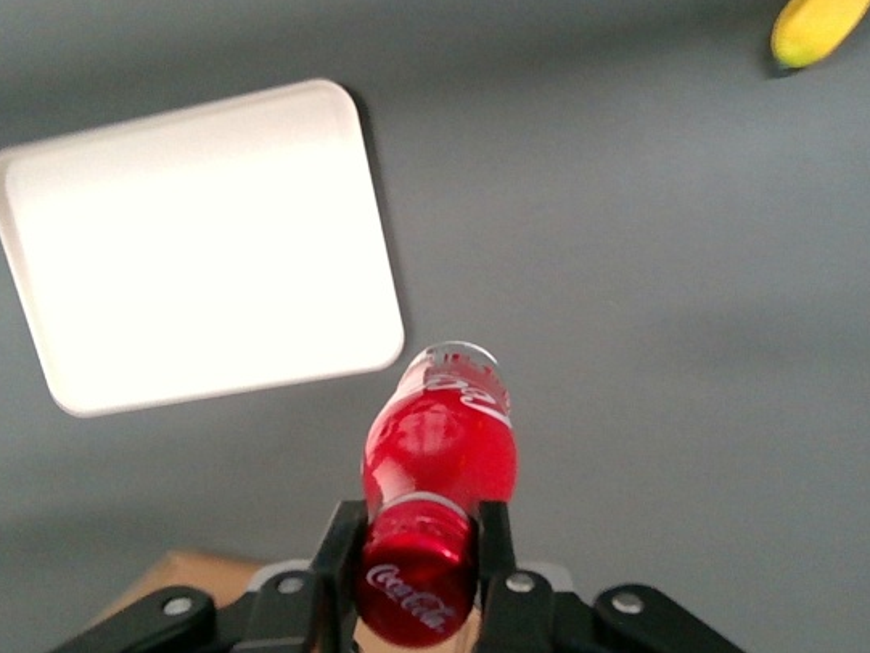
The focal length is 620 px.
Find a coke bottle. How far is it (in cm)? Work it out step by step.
Location: (438, 459)
Edge pixels: (364, 491), (510, 499)
Span in the image = √((510 − 364)² + (499 − 491)²) = 146 px
Actual span ≈ 4.0 cm
Depth = focal length × actual span ÷ span in the image = 620 × 4.0 ÷ 146 = 17.0 cm
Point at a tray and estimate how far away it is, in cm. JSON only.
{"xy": [188, 242], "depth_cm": 58.4}
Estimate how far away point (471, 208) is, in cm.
55.7
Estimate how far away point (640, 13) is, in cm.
51.4
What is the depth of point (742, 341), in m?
0.561
